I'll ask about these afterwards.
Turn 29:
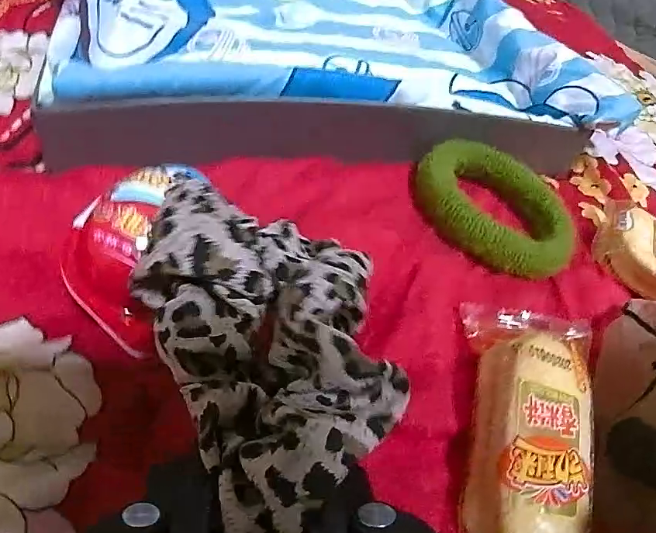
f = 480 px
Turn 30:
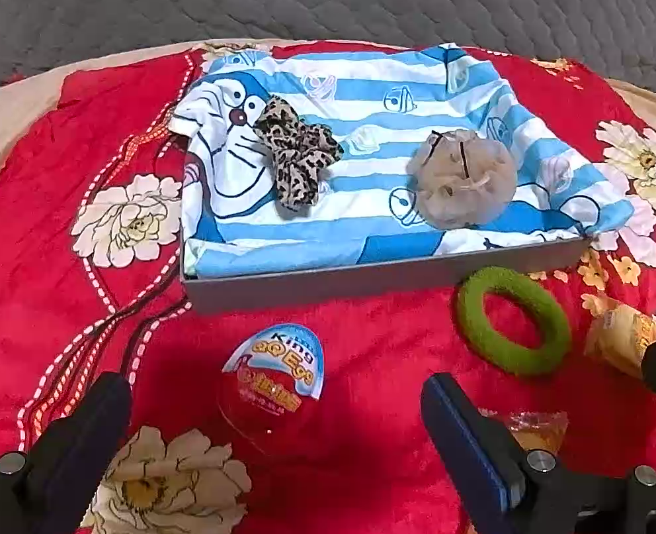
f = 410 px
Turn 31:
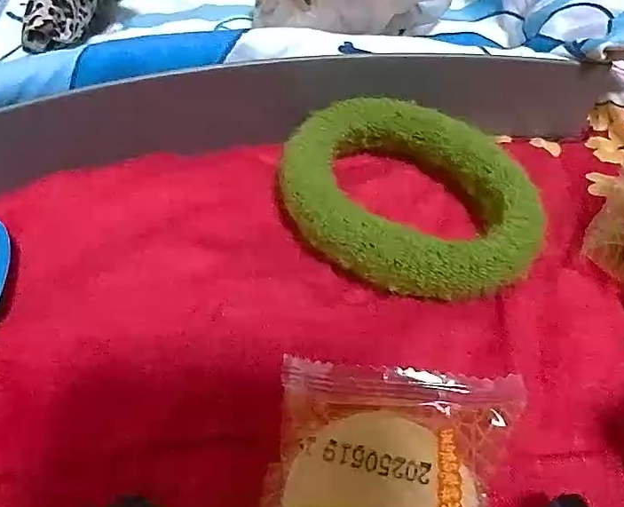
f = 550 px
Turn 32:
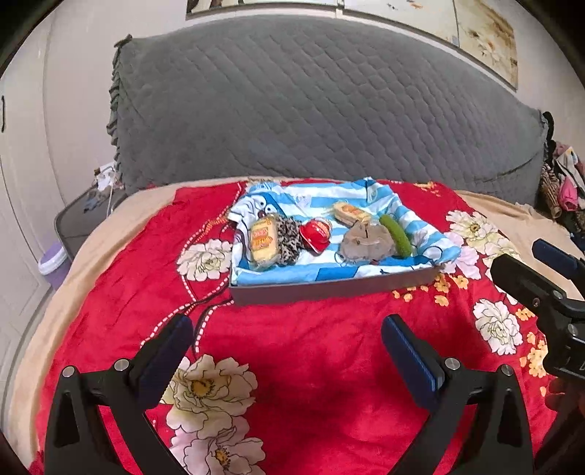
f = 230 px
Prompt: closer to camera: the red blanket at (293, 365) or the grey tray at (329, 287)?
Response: The red blanket.

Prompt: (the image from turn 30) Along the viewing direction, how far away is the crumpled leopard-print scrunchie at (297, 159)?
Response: 293 millimeters from the camera.

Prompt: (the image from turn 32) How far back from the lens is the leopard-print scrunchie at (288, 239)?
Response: Looks like 353 millimeters.

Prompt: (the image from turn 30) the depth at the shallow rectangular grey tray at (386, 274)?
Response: 250 millimeters or so.

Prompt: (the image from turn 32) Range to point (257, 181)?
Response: 570 millimeters, roughly.

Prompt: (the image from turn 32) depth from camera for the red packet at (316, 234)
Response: Somewhere near 338 millimeters.

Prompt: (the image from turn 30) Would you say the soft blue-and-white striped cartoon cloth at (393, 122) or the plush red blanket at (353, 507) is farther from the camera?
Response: The soft blue-and-white striped cartoon cloth is deeper.

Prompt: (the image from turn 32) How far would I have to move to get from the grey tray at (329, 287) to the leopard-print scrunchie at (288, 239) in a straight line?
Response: Close to 113 millimeters.

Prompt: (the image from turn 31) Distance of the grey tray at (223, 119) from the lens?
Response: It's about 180 millimeters away.

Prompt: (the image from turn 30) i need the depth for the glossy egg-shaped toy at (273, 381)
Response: It's about 199 millimeters away.

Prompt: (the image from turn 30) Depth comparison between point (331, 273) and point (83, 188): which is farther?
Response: Probably point (83, 188).

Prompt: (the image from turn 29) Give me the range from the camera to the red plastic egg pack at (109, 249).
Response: Around 138 millimeters.

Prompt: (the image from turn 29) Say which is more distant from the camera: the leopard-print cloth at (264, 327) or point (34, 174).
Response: Point (34, 174), I'd say.

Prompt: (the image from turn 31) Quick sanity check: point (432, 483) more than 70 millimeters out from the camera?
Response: Yep

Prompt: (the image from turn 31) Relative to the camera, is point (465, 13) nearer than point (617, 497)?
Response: Nope

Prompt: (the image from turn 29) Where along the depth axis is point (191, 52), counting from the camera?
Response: Around 254 millimeters.

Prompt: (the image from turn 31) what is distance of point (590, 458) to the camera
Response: I'd say 115 millimeters.

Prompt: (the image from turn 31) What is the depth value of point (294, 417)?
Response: Its depth is about 111 millimeters.

